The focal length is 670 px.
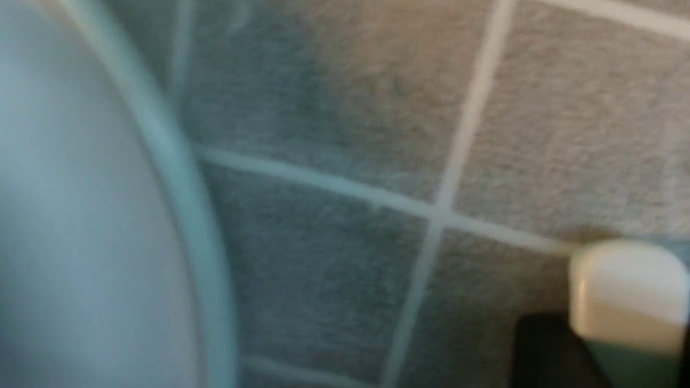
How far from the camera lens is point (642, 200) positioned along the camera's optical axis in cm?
10.8

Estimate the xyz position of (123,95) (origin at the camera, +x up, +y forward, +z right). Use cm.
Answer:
(1.5, 10.2, -3.3)

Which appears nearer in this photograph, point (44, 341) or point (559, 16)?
point (559, 16)

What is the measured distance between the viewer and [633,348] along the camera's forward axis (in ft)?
0.340

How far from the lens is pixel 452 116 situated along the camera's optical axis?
0.107 metres

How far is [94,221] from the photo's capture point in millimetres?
109

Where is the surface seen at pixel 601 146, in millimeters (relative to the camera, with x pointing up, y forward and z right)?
(7, 106, 41)

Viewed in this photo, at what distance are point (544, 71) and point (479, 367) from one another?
53 millimetres

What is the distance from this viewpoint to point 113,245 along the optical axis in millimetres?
109

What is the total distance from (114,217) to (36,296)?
0.89 inches

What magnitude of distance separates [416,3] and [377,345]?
0.060 m

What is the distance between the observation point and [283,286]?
12.1cm

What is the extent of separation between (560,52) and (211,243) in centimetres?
6.3

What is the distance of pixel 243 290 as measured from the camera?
0.400ft

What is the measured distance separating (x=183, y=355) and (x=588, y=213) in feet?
0.232

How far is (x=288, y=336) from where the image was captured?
0.124 meters

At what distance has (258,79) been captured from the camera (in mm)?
109

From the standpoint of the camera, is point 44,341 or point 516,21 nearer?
point 516,21

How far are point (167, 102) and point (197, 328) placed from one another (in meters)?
0.037

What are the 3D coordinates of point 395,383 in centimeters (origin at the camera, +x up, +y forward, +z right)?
(-3.5, 12.4, 0.9)
